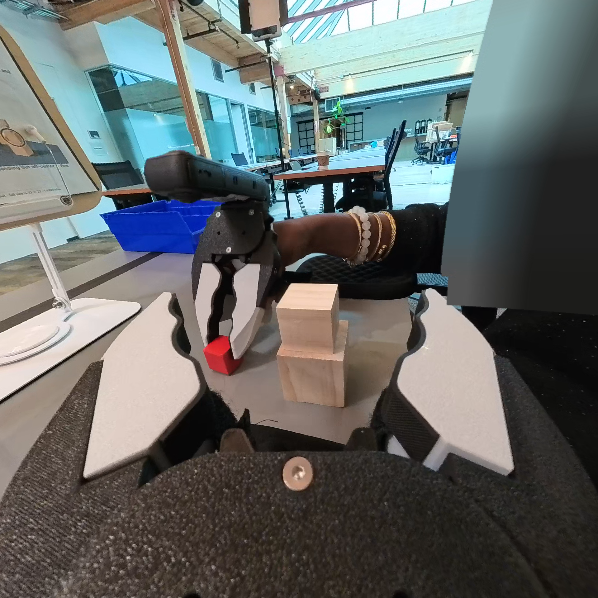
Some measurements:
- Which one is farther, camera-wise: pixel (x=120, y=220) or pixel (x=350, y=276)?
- Pixel (x=120, y=220)
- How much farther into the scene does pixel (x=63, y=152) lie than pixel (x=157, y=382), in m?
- Approx. 0.258 m
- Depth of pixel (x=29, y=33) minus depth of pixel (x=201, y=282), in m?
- Approx. 3.296 m
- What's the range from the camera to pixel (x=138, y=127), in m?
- Approx. 4.659 m
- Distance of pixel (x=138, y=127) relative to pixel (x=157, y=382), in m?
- Approx. 6.325 m
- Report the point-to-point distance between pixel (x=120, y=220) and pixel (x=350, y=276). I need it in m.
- Approx. 0.608 m
